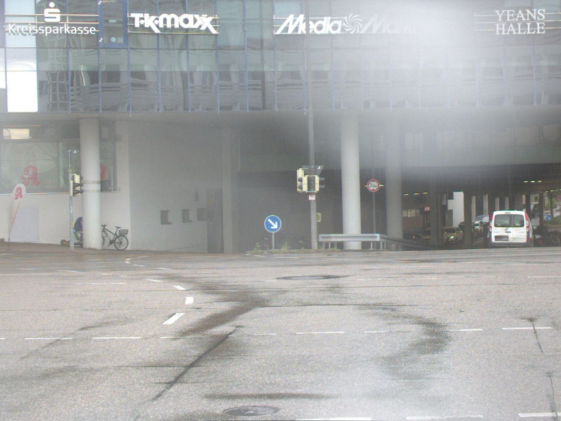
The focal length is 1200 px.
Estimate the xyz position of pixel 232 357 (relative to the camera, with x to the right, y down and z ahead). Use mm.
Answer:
(-416, 1279, 10511)

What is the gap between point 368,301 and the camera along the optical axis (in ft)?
53.7

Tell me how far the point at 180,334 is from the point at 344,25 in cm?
3786

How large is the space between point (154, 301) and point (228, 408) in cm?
925

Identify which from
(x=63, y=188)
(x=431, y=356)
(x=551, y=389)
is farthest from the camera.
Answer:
(x=63, y=188)

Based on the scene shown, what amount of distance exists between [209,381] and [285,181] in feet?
206

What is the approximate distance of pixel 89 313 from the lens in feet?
50.1

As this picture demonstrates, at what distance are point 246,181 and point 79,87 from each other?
1790cm

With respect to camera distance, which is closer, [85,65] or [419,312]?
[419,312]

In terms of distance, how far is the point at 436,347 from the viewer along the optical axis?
1110 centimetres

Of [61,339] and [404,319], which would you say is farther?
[404,319]

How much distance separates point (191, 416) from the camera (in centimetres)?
769

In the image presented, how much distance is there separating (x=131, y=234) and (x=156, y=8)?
32.5 feet

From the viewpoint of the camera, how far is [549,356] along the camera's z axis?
10125 mm

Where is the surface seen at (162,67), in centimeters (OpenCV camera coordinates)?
(-474, -569, 4814)

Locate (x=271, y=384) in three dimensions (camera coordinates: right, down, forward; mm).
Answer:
(-67, 1285, 8928)

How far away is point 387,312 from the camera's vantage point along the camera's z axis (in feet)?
47.2

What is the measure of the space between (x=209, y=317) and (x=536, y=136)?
4633 cm

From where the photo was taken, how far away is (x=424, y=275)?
22.0 m

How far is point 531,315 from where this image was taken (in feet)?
45.0

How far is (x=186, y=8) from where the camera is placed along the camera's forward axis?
49.8 m

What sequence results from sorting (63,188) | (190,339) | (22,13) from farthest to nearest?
(63,188), (22,13), (190,339)
